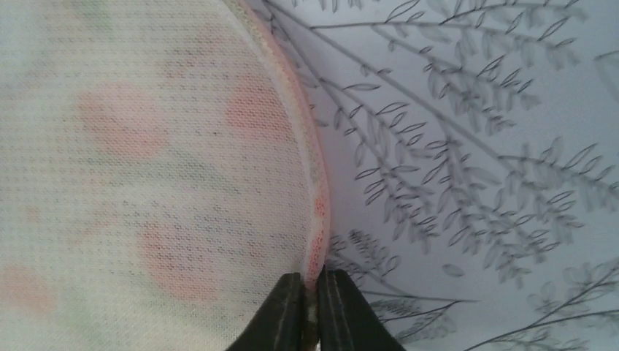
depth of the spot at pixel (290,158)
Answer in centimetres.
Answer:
approx. 9.1 centimetres
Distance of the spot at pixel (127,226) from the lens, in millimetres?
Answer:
approx. 101 millimetres
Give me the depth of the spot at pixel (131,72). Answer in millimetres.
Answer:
approx. 92 millimetres
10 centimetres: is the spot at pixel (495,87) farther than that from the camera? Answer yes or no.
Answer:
no
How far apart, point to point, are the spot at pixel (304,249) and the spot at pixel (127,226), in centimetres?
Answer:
approx. 5.8 centimetres
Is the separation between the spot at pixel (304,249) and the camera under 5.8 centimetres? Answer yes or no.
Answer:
no
